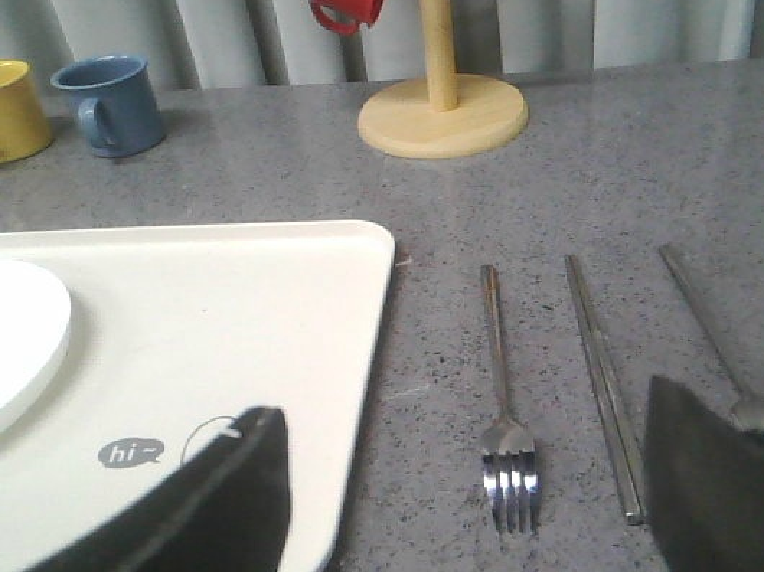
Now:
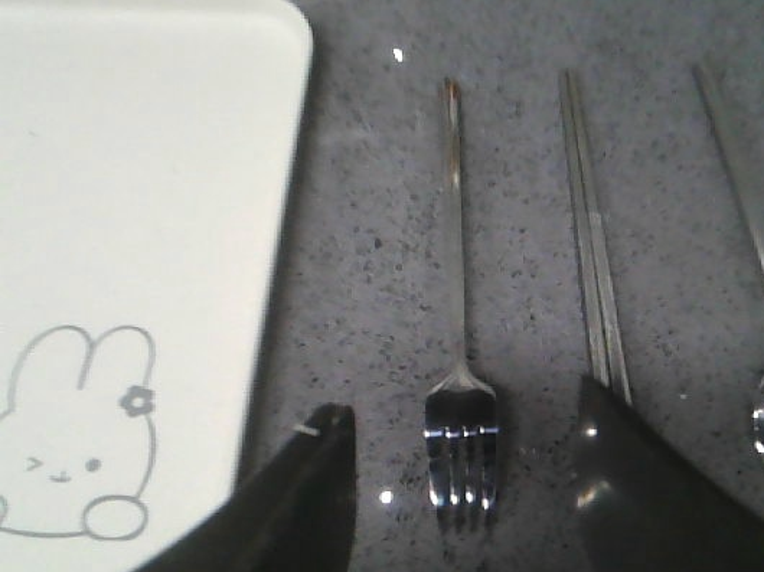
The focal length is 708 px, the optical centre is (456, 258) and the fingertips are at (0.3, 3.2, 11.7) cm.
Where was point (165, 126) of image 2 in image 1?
[295, 300]
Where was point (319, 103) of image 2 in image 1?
[398, 284]
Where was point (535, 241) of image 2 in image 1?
[555, 353]
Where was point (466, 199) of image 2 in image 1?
[503, 331]
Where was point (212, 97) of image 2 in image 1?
[327, 283]
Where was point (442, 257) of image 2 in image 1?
[488, 365]
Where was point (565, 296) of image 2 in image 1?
[580, 384]
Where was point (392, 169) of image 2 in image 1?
[450, 317]
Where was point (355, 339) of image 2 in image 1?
[427, 416]
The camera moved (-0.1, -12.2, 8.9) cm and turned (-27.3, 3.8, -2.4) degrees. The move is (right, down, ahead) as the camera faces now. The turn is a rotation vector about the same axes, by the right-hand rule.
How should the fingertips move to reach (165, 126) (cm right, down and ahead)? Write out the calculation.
In image 1: (295, 300)
Lens distortion: small
Corrected for the turn = (295, 300) rotated by (27.3, -3.8, 2.4) degrees = (232, -68)
Shift in y = -68 - 126 = -194 px
Pixels from centre = -68 - 258 = -326 px
Depth = (focal length · move down - pixels from centre · move ahead) / shift = (708 · (-12.2) - (-326) · 8.9) / (-194) = (-8637.6 - (-2901.4)) / (-194) = -5736.2 / (-194) = 29.6 cm
Right of the camera = (x - centre x) · depth / focal length = (165 - 456) · 29.6 / 708 = -12.2 cm
Down from the camera = (y - centre y) · depth / focal length = (126 - 258) · 29.6 / 708 = -5.5 cm
From the fingertips = (right, down, depth) - fingertips = (-12.2, -5.5, 29.6) - (0.3, 3.2, 11.7) = (-12.5, -8.7, 17.9) cm
Would closing now pinch that exact spot? no
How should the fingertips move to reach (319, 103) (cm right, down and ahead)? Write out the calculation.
In image 1: (398, 284)
Lens distortion: small
Corrected for the turn = (398, 284) rotated by (27.3, -3.8, 2.4) degrees = (347, -80)
Shift in y = -80 - 103 = -183 px
Pixels from centre = -80 - 258 = -338 px
Depth = (focal length · move down - pixels from centre · move ahead) / shift = (708 · (-12.2) - (-338) · 8.9) / (-183) = (-8637.6 - (-3008.2)) / (-183) = -5629.4 / (-183) = 30.8 cm
Right of the camera = (x - centre x) · depth / focal length = (319 - 456) · 30.8 / 708 = -6.0 cm
Down from the camera = (y - centre y) · depth / focal length = (103 - 258) · 30.8 / 708 = -6.7 cm
From the fingertips = (right, down, depth) - fingertips = (-6.0, -6.7, 30.8) - (0.3, 3.2, 11.7) = (-6.3, -9.9, 19.1) cm
Would closing now pinch that exact spot? no
